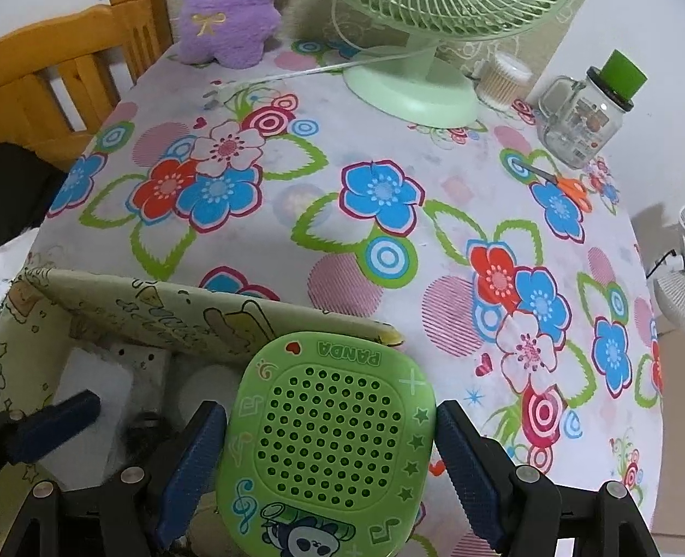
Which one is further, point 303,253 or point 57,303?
point 303,253

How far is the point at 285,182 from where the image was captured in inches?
10.96

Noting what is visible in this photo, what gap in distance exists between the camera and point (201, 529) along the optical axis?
0.14 m

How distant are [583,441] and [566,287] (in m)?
0.15

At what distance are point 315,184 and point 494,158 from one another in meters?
0.21

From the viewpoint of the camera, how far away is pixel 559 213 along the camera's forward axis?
32.5cm

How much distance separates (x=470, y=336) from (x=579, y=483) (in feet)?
0.59

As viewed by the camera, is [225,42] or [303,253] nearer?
[303,253]

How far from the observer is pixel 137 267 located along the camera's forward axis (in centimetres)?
22.5

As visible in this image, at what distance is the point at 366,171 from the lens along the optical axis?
297mm

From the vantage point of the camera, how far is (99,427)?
126 mm

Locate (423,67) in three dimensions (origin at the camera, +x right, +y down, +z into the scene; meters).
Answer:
(0.096, -0.253, 0.335)

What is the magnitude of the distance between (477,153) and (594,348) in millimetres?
240

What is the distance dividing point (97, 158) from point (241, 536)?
36.2cm

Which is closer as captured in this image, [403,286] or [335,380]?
[335,380]

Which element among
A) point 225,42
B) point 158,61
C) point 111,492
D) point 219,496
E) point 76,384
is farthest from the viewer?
point 158,61

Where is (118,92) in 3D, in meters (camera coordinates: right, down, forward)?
(-0.409, -0.368, 0.457)

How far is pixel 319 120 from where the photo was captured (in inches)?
12.59

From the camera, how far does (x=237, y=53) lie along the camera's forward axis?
33.3 centimetres

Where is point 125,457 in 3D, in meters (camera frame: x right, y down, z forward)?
(-0.115, 0.091, 0.131)

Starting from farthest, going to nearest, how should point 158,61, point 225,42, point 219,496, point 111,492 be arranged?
point 158,61 → point 225,42 → point 219,496 → point 111,492

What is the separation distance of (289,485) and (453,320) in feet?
0.61

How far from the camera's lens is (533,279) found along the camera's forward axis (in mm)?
277
